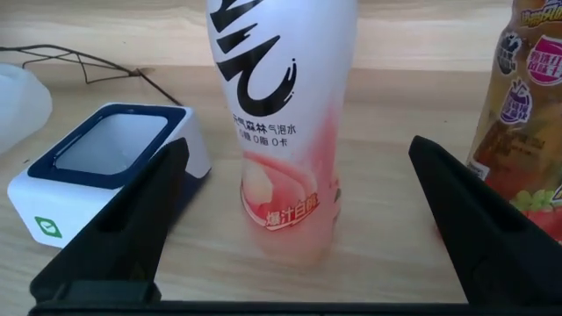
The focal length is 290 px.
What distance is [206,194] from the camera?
260mm

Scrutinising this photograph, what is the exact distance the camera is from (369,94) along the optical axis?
396 mm

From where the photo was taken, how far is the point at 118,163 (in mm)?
199

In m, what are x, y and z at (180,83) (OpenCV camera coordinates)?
(-0.168, -0.125, 0.483)

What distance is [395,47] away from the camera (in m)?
0.435

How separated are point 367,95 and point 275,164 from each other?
292mm

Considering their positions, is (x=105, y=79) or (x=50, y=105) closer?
(x=50, y=105)

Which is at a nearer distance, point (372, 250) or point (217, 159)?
point (372, 250)

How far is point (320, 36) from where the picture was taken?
0.343ft

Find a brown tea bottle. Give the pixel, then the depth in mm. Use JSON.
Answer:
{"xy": [527, 114], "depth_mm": 131}

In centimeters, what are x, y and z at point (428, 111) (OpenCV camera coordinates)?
(18.1, -5.6, 34.9)

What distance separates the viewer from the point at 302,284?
188 millimetres

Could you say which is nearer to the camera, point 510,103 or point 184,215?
point 510,103

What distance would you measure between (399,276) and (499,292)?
0.406 ft

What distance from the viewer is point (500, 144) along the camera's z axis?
0.146 meters

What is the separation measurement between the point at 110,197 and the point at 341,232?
0.523 ft

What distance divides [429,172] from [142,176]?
101 millimetres

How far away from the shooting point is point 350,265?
0.643 feet

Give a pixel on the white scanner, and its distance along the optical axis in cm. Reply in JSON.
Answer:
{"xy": [115, 175], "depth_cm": 18.6}

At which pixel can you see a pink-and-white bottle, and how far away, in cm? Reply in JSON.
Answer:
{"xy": [285, 132], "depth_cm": 12.9}
